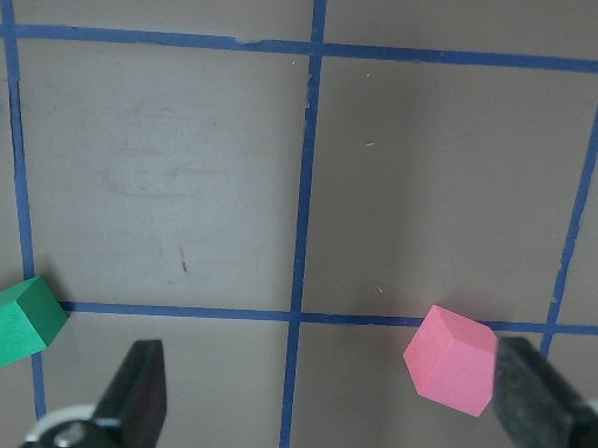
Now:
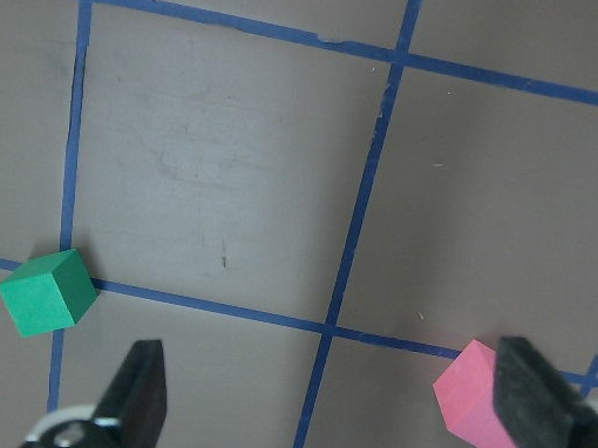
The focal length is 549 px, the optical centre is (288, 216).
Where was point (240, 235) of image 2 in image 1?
[195, 239]
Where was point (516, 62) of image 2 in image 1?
[426, 37]
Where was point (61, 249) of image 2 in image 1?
[25, 278]
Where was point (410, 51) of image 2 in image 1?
[325, 40]
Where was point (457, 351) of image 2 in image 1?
[420, 318]
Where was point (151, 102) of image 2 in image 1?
[89, 125]
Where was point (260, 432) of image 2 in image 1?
[247, 426]
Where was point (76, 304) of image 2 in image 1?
[46, 328]
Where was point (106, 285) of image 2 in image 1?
[74, 306]
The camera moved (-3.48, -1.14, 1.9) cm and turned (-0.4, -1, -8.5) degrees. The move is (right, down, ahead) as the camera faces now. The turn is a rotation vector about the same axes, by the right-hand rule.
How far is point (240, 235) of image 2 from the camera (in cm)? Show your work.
In image 1: (195, 239)
Lens distortion: small
Corrected for the turn = (195, 239) rotated by (0.4, 1, 8.5) degrees = (203, 222)
Disparity in x = 203 − 240 = -37 px
Pixels from centre = 203 − 288 = -85 px
Depth = (focal length × move right − pixels from centre × move ahead) / disparity = (549 × (-3.48) − (-85) × 1.9) / (-37) = (-1910.52 − (-161.5)) / (-37) = -1749.02 / (-37) = 47.3 cm
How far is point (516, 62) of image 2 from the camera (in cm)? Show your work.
In image 1: (426, 37)
Lens distortion: small
Corrected for the turn = (426, 37) rotated by (0.4, 1, 8.5) degrees = (462, 55)
Disparity in x = 462 − 516 = -54 px
Pixels from centre = 462 − 288 = 174 px
Depth = (focal length × move right − pixels from centre × move ahead) / disparity = (549 × (-3.48) − 174 × 1.9) / (-54) = (-1910.52 − 330.6) / (-54) = -2241.12 / (-54) = 41.5 cm
